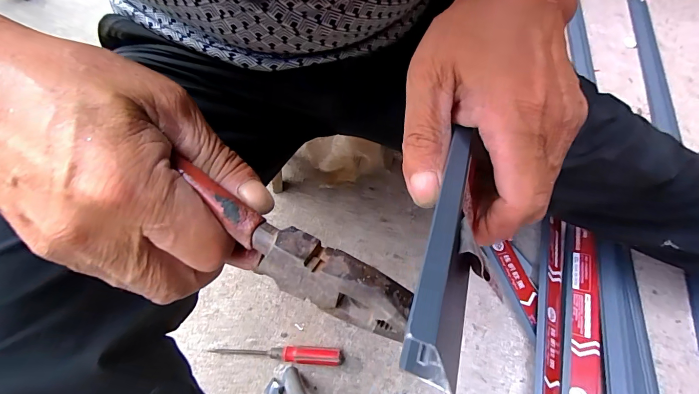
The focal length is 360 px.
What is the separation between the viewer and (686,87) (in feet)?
2.893

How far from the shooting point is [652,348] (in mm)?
567

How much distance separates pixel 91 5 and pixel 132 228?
1328 millimetres

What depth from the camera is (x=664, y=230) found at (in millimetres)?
479

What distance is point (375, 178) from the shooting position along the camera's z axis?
70.9 centimetres

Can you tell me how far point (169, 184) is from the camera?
143mm

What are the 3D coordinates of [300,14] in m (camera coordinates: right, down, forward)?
(-0.040, -0.147, 0.289)

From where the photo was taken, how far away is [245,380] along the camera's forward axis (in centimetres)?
52.5

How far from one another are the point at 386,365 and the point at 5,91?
536 mm

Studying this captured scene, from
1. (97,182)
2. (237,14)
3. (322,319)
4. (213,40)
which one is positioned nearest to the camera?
(97,182)

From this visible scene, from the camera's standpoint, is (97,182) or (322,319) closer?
(97,182)

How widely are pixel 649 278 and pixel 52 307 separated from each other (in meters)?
0.825

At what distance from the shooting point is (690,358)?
55.7 cm

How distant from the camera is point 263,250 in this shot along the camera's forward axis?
6.19 inches

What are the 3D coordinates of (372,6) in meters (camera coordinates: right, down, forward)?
(0.020, -0.163, 0.306)

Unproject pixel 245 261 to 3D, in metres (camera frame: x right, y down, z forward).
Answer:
(-0.049, 0.030, 0.170)

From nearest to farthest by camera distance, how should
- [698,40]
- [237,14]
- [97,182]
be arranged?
[97,182]
[237,14]
[698,40]

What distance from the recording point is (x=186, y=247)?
14.9 cm

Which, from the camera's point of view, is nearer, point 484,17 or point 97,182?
point 97,182

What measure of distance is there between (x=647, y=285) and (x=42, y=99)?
2.697ft

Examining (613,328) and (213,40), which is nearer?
(213,40)

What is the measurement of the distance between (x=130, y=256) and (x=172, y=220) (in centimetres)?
2.9
